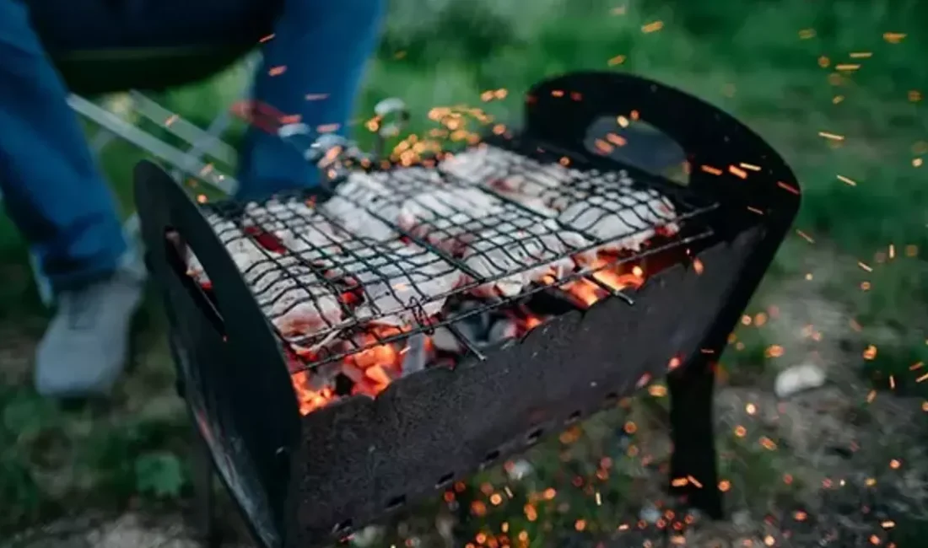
**Distance of the white sneaker from the lens, in centimetres? Write numbers in words.**
one hundred ninety-two centimetres

**Find the depth of the spot at (204,0). Measure in centimetres. Write numbers in words.**
one hundred ninety centimetres

**The white sneaker at pixel (89,338) and the spot at (204,0): distance, in centimetres? Write numbers in words.**
fifty-one centimetres

**Guess how far the spot at (272,77) is from the lens. Measure in centimetres. Write numbers in words.**
one hundred eighty-eight centimetres

**If I drew a straight line from the spot at (473,169) to the spot at (456,169), how long would it be, in centimetres? Write numbers in words.**
two centimetres

**Give me the depth of the spot at (473,169). Measure in centimetres. Write numbers in words.**
one hundred sixty-three centimetres

**camera to the spot at (456,169) distance pls
Measure in centimetres. Write numbers in words.**
one hundred sixty-three centimetres

